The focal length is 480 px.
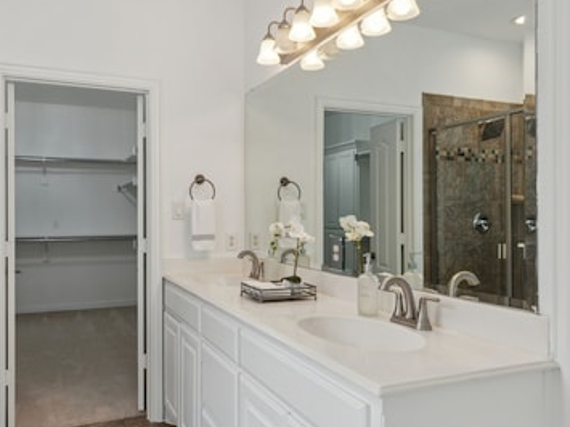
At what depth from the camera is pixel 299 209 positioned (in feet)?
8.26

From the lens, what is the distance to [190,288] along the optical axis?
2.30m

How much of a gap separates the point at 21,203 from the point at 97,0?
3.31m

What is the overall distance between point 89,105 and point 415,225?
4.58 meters

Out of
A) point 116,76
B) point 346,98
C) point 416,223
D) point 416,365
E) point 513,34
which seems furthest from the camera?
point 116,76

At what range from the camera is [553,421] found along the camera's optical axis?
4.27ft

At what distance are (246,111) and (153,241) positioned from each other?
3.28 feet

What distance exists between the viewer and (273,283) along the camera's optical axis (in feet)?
7.17

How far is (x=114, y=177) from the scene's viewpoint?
5.64m

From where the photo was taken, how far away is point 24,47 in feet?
7.99

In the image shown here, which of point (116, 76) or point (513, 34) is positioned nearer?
point (513, 34)

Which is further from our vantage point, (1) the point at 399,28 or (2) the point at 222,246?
(2) the point at 222,246

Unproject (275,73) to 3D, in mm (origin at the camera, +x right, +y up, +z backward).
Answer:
(-67, 783, -2671)

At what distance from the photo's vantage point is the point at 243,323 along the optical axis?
173 centimetres

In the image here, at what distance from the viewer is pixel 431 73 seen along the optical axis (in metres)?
1.78

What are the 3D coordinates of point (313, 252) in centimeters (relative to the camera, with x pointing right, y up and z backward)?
(13, -20, -240)

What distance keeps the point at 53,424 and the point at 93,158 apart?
11.2 ft

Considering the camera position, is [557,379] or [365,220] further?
[365,220]

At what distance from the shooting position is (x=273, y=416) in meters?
1.50

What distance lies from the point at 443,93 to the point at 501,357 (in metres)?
0.90

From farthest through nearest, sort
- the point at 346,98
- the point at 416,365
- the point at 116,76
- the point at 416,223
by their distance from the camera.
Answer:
1. the point at 116,76
2. the point at 346,98
3. the point at 416,223
4. the point at 416,365

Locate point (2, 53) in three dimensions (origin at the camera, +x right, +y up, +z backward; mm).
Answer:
(-1515, 856, -2382)

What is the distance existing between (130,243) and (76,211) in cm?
78
